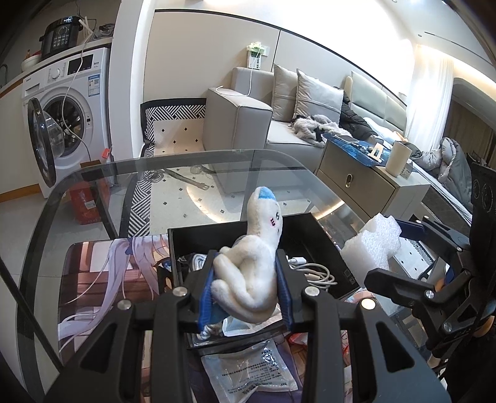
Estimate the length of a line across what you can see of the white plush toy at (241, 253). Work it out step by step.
True span ~ 3.2 cm
Edge pixels: (219, 252), (275, 256)
Apparent span = sqrt((275 - 219)**2 + (256 - 252)**2) = 56 px
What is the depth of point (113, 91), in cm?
65.8
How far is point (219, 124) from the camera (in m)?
1.056
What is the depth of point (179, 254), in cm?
20.2
